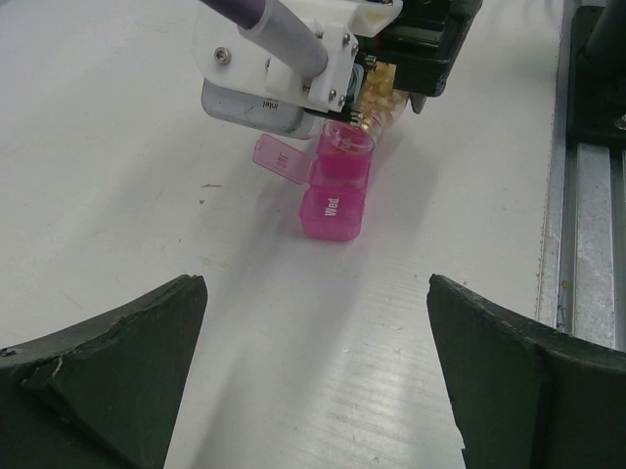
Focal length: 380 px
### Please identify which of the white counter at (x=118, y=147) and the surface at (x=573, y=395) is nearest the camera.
the surface at (x=573, y=395)

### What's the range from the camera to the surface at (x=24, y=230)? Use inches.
11.3 inches

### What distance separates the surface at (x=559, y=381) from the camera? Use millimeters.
67 millimeters

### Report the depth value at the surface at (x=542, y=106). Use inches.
12.2 inches

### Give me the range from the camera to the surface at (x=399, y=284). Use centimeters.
23.2 centimeters

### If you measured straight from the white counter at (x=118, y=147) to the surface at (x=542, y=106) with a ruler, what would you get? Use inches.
14.1 inches

